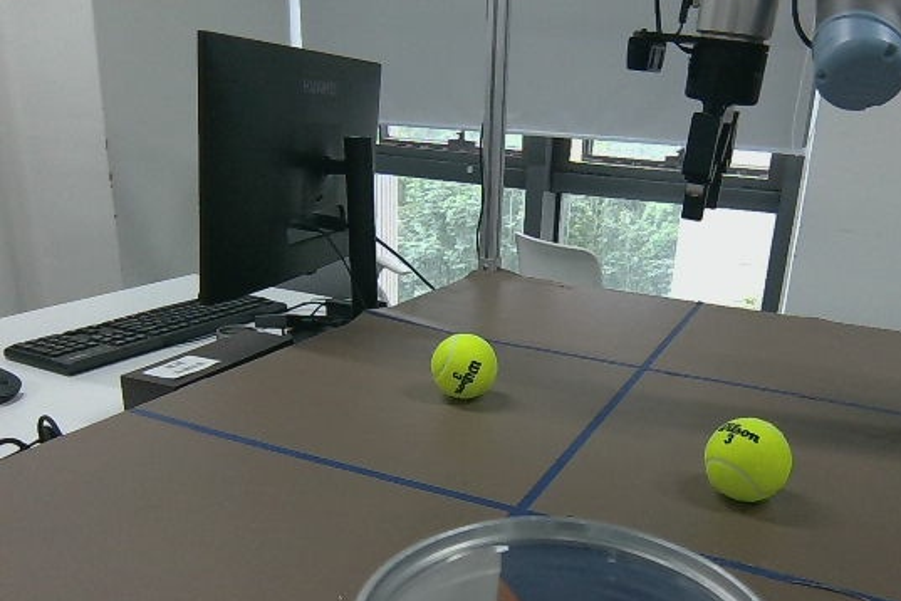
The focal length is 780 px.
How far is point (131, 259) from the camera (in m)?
2.130
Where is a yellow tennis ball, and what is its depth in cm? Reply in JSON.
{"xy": [747, 452], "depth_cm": 60.9}
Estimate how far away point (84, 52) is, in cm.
194.1
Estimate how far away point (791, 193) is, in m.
2.456
